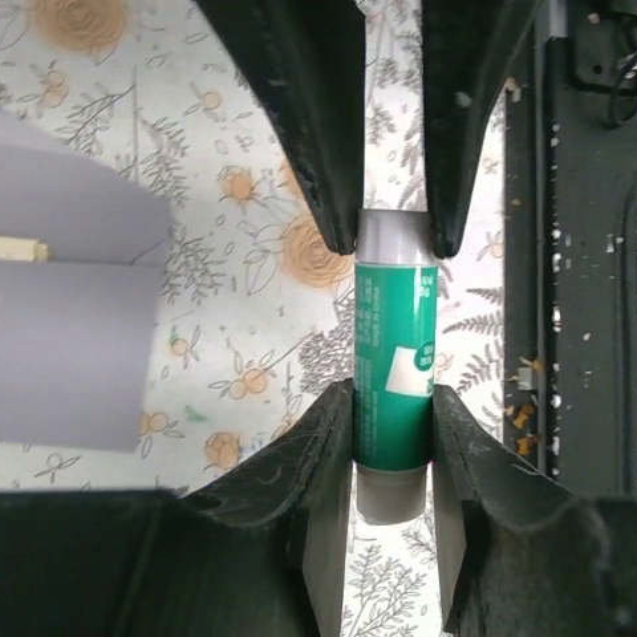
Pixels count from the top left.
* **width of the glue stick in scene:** 17 mm
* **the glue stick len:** 72 mm
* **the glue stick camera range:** 121 mm
